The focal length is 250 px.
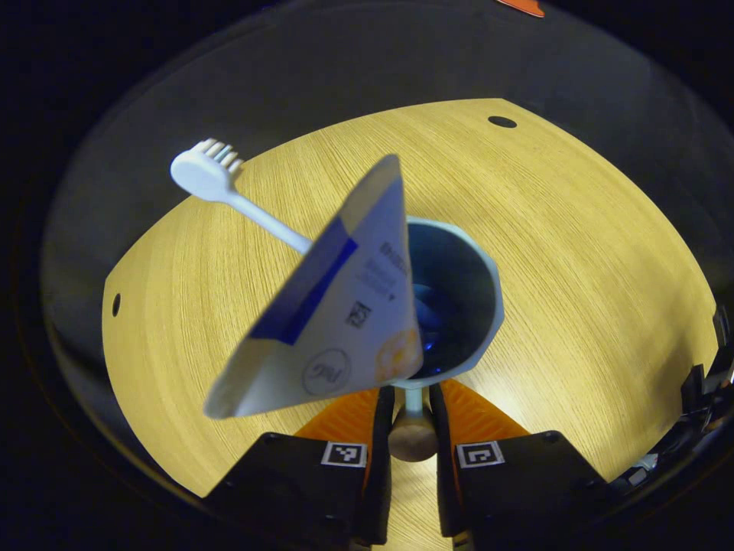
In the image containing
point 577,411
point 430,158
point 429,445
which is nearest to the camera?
point 429,445

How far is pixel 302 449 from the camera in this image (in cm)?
6.4

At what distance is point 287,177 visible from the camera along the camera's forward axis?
389 millimetres

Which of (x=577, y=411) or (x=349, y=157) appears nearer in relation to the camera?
(x=577, y=411)

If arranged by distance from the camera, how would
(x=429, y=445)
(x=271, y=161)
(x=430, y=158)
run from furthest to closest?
(x=271, y=161) > (x=430, y=158) > (x=429, y=445)

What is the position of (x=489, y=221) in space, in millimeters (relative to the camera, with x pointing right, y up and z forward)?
(155, 81, 279)

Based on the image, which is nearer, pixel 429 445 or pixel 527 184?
pixel 429 445

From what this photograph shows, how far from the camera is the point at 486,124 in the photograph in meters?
0.392

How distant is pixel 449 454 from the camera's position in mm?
61

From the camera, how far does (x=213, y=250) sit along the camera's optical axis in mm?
346

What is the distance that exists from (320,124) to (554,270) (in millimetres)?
488

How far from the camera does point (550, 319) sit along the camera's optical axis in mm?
212

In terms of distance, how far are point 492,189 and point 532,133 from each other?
0.294 meters

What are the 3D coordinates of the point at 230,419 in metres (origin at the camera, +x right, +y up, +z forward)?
(-0.186, -0.201, 0.223)

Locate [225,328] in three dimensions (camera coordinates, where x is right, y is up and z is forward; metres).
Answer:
(-0.190, -0.076, 0.280)

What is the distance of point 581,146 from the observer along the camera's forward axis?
13.33 inches

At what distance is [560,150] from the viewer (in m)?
0.334

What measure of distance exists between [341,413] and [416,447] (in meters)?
0.037

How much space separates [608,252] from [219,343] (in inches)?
22.40

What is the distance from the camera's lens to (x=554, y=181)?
0.969ft

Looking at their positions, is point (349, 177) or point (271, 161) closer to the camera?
point (349, 177)

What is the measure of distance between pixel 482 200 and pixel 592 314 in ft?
0.757

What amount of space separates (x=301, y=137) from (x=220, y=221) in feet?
0.856
